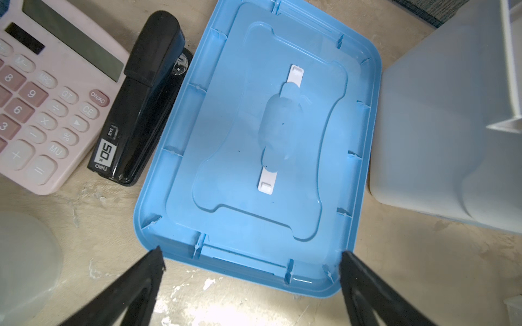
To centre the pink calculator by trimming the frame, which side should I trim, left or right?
right
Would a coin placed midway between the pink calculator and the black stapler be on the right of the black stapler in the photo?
no
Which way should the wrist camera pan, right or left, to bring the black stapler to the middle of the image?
left
